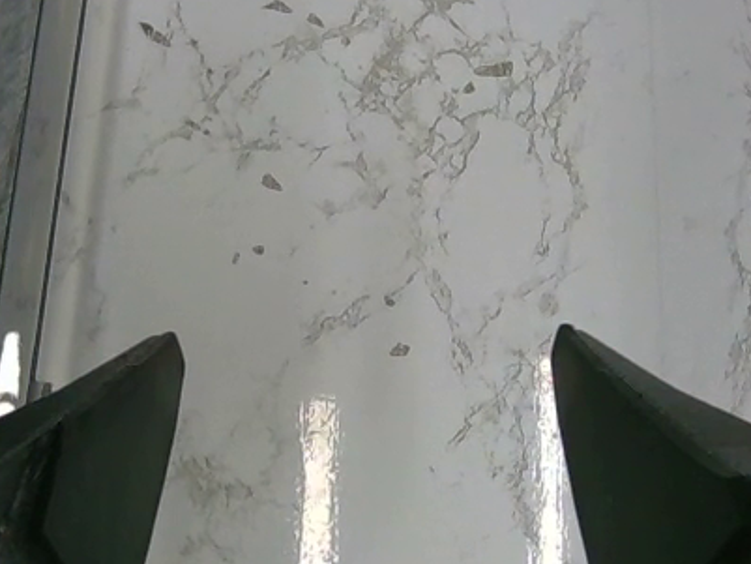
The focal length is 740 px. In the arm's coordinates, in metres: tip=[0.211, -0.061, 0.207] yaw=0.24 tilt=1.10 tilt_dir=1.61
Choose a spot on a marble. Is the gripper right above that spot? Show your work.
Marble: pixel (446, 83)
Spot straight below the gripper: (211, 378)
Gap right in the picture: about 0.120 m
Gap up in the picture: about 0.159 m
Picture right, in the arm's axes = (cos(yaw), sin(yaw)) = (cos(0.24), sin(0.24)) = (0.971, 0.238)
Picture up, in the arm's axes = (-sin(yaw), cos(yaw)) = (-0.238, 0.971)
Move = gap right * picture right + gap up * picture up = 0.120 * (0.971, 0.238) + 0.159 * (-0.238, 0.971) = (0.079, 0.183) m
Goal = tip + move = (0.211, -0.061) + (0.079, 0.183) = (0.290, 0.122) m
Length of the move = sqrt(0.079^2 + 0.183^2) = 0.199 m
Lined up (within 0.02 m)? 0.199 >= 0.02, so no
